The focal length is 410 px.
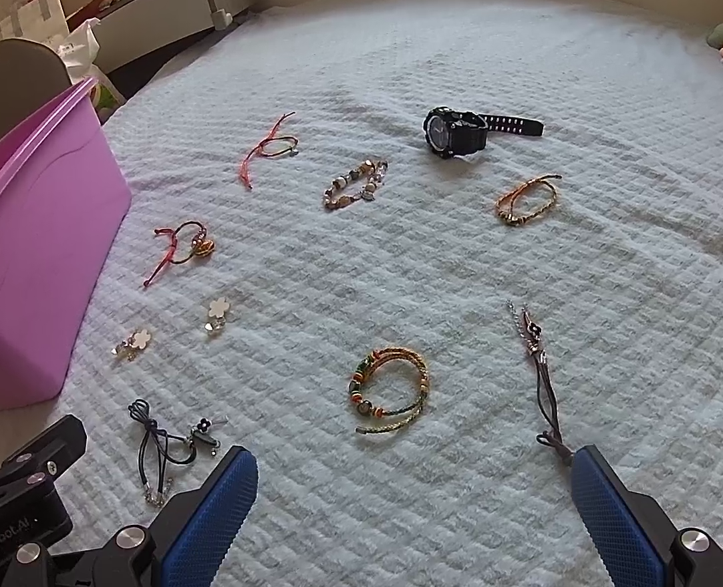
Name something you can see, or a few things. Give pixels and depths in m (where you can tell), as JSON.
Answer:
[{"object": "bed", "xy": [645, 267], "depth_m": 0.280}, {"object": "purple plastic tub", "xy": [4, 267]}]

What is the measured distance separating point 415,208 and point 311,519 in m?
0.267

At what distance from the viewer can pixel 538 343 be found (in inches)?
10.25

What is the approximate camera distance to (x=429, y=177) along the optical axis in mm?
383

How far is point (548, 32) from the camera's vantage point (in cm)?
67.4

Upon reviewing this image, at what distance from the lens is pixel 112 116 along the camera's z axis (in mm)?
749

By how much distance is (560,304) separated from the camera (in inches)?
10.88

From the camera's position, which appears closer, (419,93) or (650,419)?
(650,419)

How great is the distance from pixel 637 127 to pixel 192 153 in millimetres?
605

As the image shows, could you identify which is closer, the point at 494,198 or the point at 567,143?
the point at 494,198

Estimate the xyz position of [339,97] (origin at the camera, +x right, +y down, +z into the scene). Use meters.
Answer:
(-0.038, -0.278, 0.535)

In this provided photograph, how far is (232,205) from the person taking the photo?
422 millimetres

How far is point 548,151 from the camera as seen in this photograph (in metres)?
0.393

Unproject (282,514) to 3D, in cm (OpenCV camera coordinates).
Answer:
(-5.2, 13.2, 22.1)

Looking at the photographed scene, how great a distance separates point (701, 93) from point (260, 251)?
0.797m

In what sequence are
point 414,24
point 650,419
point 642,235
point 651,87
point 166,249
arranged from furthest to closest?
point 414,24 → point 651,87 → point 166,249 → point 642,235 → point 650,419

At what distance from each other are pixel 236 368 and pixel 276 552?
13.6cm

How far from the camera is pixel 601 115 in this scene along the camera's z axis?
43.9 cm
